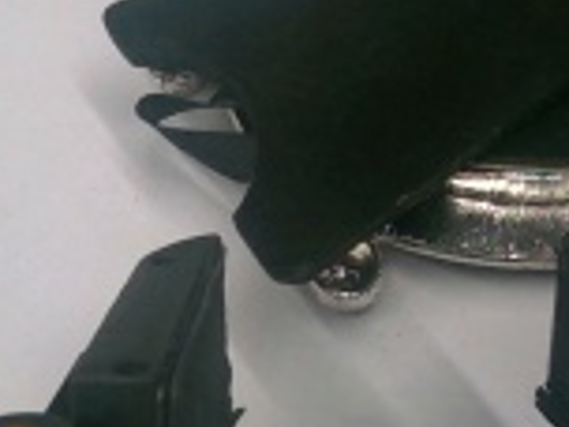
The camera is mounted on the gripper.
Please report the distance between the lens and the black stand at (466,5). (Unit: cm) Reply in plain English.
The black stand at (466,5) lies at roughly 14.2 centimeters from the camera.
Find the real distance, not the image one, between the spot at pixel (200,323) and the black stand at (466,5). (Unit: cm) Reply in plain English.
The segment joining the spot at pixel (200,323) and the black stand at (466,5) has a length of 8.8 centimeters.
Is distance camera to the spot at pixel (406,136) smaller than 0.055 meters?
Nope.
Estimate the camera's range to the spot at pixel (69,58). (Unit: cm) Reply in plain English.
The range from the camera to the spot at pixel (69,58) is 17.1 centimeters.
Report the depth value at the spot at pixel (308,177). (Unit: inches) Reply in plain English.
The spot at pixel (308,177) sits 4.9 inches from the camera.
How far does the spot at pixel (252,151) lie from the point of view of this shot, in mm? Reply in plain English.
The spot at pixel (252,151) has a depth from the camera of 135 millimeters.
